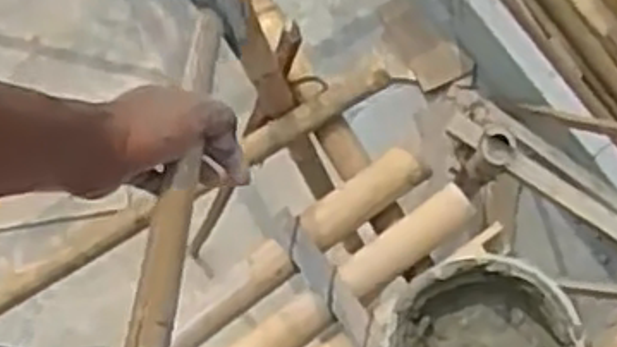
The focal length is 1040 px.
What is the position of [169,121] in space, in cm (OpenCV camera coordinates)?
(-9.0, -3.4, 70.4)

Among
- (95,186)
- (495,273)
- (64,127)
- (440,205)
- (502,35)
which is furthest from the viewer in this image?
(502,35)

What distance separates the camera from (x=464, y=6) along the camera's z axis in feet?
9.234

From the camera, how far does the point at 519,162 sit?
174.6 centimetres

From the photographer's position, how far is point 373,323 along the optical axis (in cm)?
140.7

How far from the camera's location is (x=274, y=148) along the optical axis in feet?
5.030

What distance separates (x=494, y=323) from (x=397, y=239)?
19.9 centimetres

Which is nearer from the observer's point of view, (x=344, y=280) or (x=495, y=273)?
(x=495, y=273)

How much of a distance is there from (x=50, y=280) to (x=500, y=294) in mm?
622

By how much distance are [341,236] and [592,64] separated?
5.116 ft

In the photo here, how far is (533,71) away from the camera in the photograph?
2.751 metres

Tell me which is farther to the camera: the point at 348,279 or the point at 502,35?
the point at 502,35

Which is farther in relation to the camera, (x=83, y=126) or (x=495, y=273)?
(x=495, y=273)

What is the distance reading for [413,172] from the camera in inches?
57.24

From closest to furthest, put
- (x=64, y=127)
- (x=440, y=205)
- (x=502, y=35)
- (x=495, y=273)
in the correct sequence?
1. (x=64, y=127)
2. (x=495, y=273)
3. (x=440, y=205)
4. (x=502, y=35)

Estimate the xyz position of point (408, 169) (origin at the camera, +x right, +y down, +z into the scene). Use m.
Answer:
(0.140, -0.006, 1.454)

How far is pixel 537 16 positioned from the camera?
2.834 metres

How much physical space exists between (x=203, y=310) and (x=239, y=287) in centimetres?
5.9

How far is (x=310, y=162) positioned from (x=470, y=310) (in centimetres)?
50.1

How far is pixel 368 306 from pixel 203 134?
75.6cm

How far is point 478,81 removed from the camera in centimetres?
291.1

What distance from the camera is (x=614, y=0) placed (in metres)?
2.799

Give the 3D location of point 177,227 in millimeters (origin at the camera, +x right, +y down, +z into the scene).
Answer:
(-87, 37, 724)
